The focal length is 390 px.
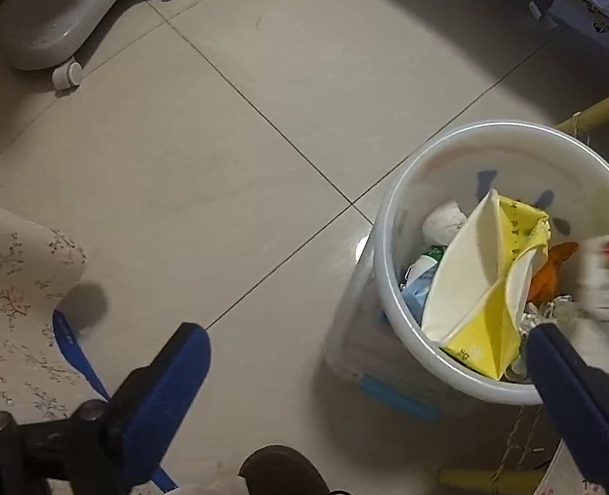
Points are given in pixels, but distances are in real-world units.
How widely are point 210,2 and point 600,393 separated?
90.2cm

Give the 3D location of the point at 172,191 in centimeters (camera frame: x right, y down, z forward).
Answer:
(-20.6, -8.2, 56.8)

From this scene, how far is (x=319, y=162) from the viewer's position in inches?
22.40

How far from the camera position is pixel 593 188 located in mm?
216

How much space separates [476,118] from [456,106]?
40mm

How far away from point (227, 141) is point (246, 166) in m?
0.058

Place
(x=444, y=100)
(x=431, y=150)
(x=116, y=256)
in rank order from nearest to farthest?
(x=431, y=150)
(x=116, y=256)
(x=444, y=100)

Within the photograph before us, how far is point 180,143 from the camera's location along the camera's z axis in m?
0.593

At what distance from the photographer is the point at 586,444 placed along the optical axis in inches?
2.36

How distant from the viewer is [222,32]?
0.671m

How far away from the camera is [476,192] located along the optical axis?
299 millimetres

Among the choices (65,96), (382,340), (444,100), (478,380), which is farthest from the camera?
(65,96)

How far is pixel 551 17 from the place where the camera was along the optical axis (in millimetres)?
662

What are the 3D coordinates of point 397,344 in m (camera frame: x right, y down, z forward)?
(0.089, 0.096, 0.363)

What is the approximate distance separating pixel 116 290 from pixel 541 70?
34.34 inches

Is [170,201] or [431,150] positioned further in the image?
[170,201]

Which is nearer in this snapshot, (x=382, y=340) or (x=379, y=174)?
(x=382, y=340)

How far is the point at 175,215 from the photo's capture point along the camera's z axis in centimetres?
55.5

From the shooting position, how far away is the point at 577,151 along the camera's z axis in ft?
0.694

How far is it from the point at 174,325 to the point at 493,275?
417mm

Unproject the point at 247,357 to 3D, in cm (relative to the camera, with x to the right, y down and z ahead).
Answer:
(-7.7, 14.4, 49.0)

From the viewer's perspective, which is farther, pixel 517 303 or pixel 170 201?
pixel 170 201

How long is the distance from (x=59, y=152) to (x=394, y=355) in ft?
2.186
